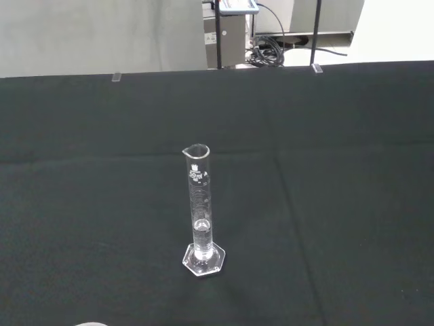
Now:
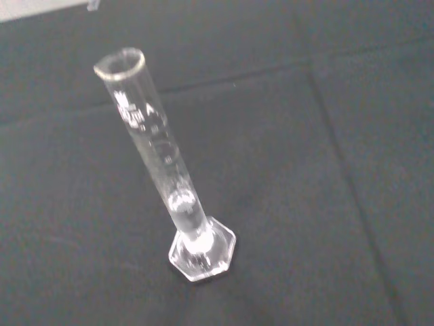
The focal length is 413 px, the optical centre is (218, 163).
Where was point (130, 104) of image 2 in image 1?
[198, 170]
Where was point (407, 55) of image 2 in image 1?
[336, 153]
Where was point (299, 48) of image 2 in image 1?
[269, 137]
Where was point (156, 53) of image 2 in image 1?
[169, 123]
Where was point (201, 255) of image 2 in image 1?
[204, 261]
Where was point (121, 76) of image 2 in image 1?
[196, 157]
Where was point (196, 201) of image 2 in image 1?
[210, 226]
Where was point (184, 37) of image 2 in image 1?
[188, 114]
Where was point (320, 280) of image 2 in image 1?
[274, 281]
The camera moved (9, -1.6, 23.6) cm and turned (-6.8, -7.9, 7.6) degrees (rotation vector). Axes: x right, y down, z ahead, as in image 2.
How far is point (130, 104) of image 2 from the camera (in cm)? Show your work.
In image 1: (198, 170)
Lens distortion: small
Without the rotation = (198, 170) rotated by (6.8, 7.9, -7.6) degrees = (253, 120)
Shift in x = 253 - 130 = 123 px
Pixels from centre = 253 - 218 = 35 px
Depth = (focal length · move right - pixels from centre · move ahead) / shift = (413 · 9 - 35 · 23.6) / 123 = (3717 - 826) / 123 = 2891 / 123 = 23.5 cm
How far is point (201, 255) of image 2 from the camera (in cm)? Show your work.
In image 1: (204, 261)
Lens distortion: small
Without the rotation = (204, 261) rotated by (6.8, 7.9, -7.6) degrees = (270, 208)
Shift in x = 270 - 201 = 69 px
Pixels from centre = 270 - 218 = 52 px
Depth = (focal length · move right - pixels from centre · move ahead) / shift = (413 · 9 - 52 · 23.6) / 69 = (3717 - 1227.2) / 69 = 2489.8 / 69 = 36.1 cm
